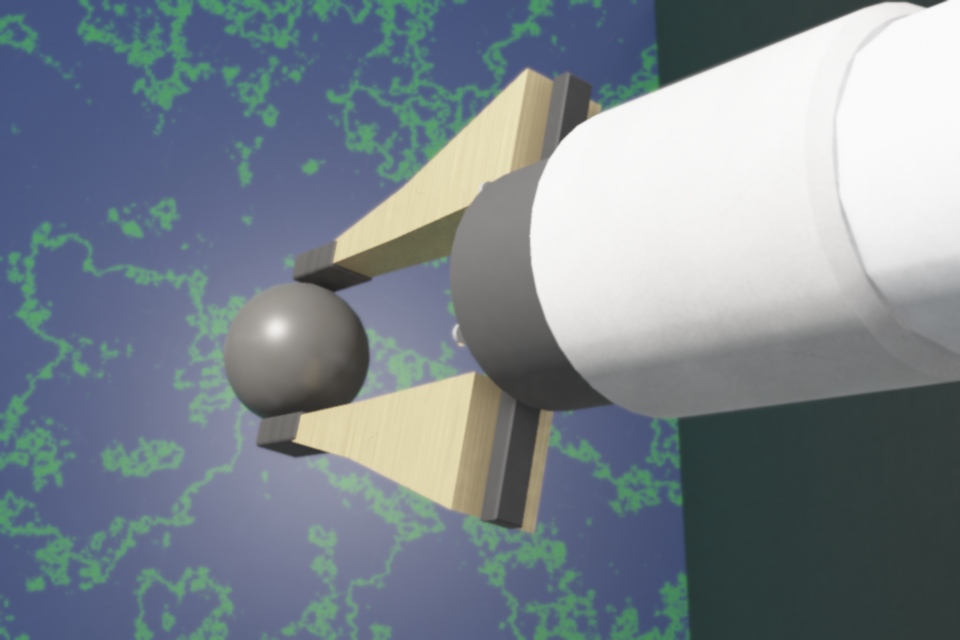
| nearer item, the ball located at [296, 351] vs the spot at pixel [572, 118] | The spot at pixel [572, 118]. |
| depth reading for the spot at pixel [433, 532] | 149 centimetres. |
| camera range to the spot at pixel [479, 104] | 158 centimetres. |
